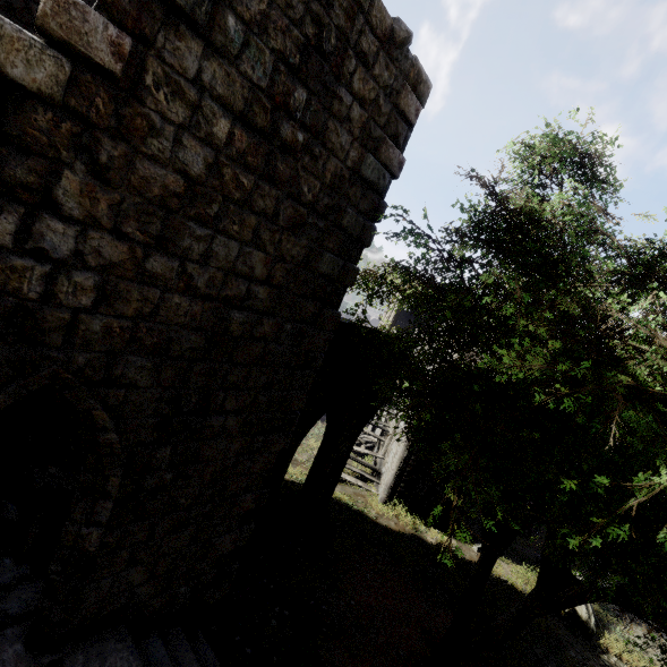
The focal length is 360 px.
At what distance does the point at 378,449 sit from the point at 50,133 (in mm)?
17375

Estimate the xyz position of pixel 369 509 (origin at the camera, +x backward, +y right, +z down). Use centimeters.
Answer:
(-1435, 142, 686)

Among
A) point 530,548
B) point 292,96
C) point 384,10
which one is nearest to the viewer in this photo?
point 292,96

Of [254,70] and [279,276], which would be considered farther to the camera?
[279,276]

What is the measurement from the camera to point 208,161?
12.9ft

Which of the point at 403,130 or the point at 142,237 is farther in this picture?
the point at 403,130

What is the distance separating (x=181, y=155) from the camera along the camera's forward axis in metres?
3.72

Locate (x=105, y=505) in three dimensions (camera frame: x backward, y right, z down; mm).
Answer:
(-4627, -2864, 2168)

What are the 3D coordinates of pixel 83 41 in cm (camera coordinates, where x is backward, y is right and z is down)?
(-283, -199, -232)

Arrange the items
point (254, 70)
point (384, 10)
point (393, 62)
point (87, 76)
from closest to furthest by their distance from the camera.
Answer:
point (87, 76) → point (254, 70) → point (384, 10) → point (393, 62)

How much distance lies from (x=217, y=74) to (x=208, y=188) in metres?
1.12

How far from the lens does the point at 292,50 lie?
4.13 metres

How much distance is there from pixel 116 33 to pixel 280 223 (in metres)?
2.47

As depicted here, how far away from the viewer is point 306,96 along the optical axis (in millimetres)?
4483

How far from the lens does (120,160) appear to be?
3.36 meters

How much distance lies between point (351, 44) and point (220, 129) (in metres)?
2.29

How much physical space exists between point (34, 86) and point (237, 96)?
1.83 m

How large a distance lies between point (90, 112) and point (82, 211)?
2.74ft

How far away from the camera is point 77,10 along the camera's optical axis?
2737 mm

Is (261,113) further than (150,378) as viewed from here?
No

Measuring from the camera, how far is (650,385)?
296 centimetres

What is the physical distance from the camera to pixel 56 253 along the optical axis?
328 centimetres

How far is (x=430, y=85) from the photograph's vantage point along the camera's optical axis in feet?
20.0
